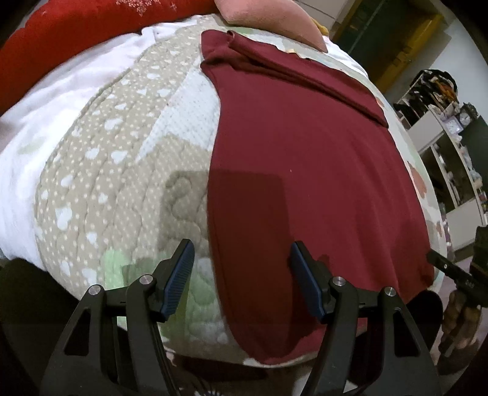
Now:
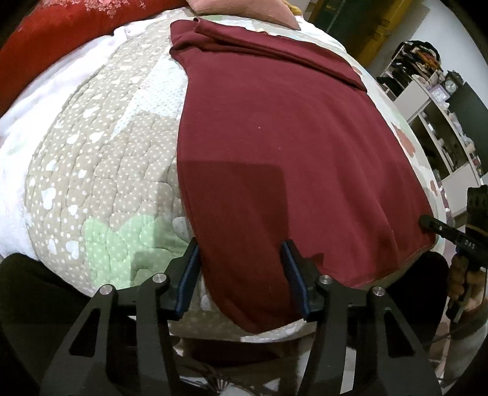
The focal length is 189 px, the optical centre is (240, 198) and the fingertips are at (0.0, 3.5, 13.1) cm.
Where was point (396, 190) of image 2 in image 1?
[405, 232]
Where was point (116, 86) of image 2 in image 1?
[141, 97]
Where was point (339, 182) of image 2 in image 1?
[354, 221]
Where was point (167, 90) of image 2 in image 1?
[198, 113]
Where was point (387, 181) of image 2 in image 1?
[397, 222]
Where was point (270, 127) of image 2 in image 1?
[296, 161]
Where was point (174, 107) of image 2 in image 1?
[205, 135]
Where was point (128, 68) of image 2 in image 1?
[155, 77]
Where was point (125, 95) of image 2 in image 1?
[151, 110]
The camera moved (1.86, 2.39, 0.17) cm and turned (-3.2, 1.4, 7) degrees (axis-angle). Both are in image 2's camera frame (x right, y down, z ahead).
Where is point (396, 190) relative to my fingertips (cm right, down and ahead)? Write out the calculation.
Same point in image 1: (405, 232)
Lens distortion: too large to triangulate
Depth ~ 18.6 cm
Right of the camera ~ 20.6 cm
Down from the camera ~ -1.1 cm
From the fingertips = (right, down, depth) - fingertips = (20.6, -1.1, 18.6) - (0.0, 3.5, 13.1) = (20.6, -4.6, 5.5) cm
Between the fingers? no
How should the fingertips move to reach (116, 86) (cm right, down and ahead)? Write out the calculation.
Same point in image 1: (141, 97)
Lens distortion: too large to triangulate
Depth ~ 15.2 cm
Right of the camera ~ -14.3 cm
Down from the camera ~ -12.9 cm
From the fingertips = (right, down, depth) - fingertips = (-14.3, -12.9, 15.2) - (0.0, 3.5, 13.1) = (-14.3, -16.4, 2.1) cm
Between the fingers? no
